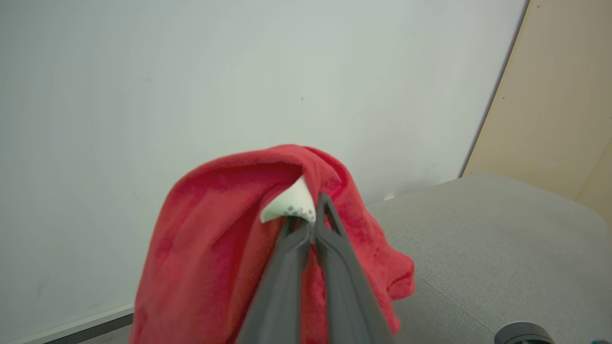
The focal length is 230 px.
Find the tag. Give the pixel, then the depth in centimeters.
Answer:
(289, 206), 8.8 centimeters

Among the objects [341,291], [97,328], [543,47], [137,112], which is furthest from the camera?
[543,47]

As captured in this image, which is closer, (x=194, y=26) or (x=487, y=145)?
(x=194, y=26)

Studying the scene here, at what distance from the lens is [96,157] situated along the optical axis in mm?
433

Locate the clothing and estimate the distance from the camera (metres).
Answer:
(215,234), 0.095 metres

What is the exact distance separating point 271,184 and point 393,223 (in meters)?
0.554

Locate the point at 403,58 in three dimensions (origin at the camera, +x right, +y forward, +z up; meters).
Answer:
(0.345, 0.814, 0.441)

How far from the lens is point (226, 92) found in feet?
1.737

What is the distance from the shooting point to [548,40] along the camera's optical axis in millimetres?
1050

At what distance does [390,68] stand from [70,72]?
0.841 m

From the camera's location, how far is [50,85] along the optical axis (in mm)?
359

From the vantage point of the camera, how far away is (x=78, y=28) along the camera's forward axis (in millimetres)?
354

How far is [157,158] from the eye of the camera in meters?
0.496

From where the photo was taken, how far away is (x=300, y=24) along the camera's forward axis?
0.566 metres

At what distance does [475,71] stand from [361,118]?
2.624 ft

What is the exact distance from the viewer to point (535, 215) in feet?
2.168

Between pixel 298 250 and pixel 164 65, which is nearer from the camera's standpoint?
pixel 298 250

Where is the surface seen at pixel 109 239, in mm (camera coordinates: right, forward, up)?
(-434, 498, -127)

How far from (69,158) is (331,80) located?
63.4cm
